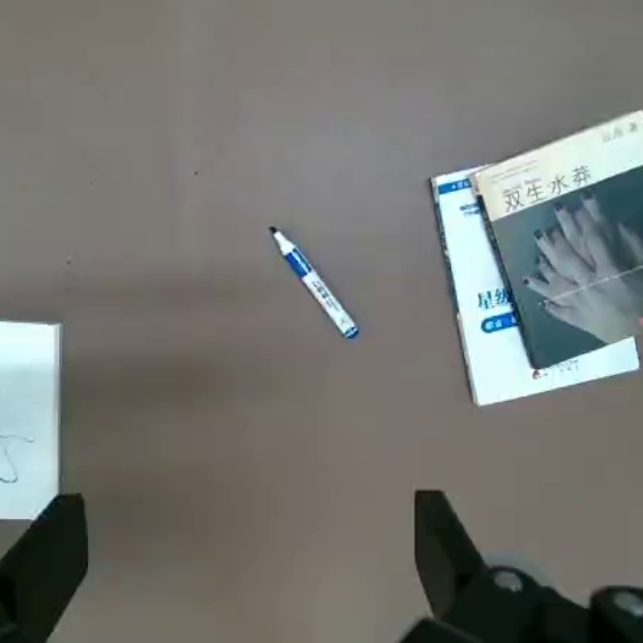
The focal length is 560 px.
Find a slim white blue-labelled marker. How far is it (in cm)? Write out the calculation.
Position in the image: (294, 257)
Edge pixels: (272, 226), (353, 336)
Apparent size = sqrt((353 - 272)^2 + (336 - 226)^2) = 137 px
Actual size: about 13.6 cm
Depth = focal length * actual size / apparent size = 560 * 13.6 / 137 = 55.6 cm
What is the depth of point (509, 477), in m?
0.596
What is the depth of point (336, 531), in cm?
60.0
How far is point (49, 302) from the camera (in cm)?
55.8
